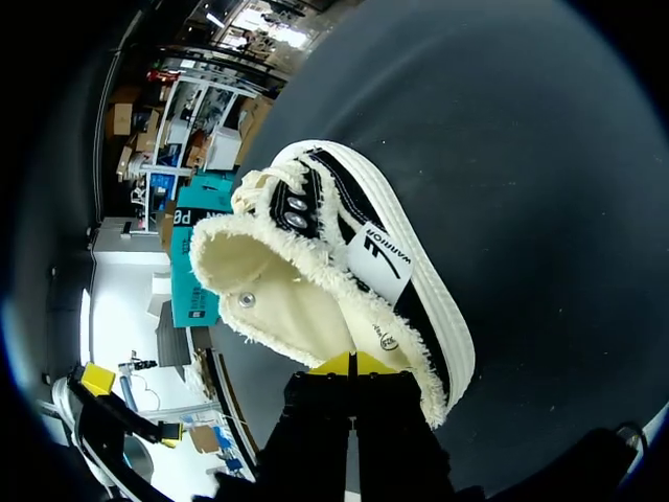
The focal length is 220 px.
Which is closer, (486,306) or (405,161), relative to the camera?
(486,306)

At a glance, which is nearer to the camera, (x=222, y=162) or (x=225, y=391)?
(x=225, y=391)

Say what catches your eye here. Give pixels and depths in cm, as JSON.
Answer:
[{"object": "cream insole", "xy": [314, 314], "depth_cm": 13.6}]

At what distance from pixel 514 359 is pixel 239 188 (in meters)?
0.221

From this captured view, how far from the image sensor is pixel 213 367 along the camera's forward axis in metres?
1.004

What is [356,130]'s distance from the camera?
7.47 inches

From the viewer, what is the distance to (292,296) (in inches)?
5.36

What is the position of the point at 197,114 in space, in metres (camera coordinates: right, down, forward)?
(-1.657, -1.654, 1.521)

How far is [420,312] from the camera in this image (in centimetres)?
9.9

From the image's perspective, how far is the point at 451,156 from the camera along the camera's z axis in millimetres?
126

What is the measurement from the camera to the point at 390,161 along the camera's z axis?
0.531 feet

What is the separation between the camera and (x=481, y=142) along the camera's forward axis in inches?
4.30

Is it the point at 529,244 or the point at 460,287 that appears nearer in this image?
the point at 529,244

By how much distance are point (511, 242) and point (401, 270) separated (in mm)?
69

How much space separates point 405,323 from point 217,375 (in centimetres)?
134.9

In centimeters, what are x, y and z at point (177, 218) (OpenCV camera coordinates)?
(-35.6, -10.0, 34.4)

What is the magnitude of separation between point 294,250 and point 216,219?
0.130 ft

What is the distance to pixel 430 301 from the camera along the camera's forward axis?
4.00 inches
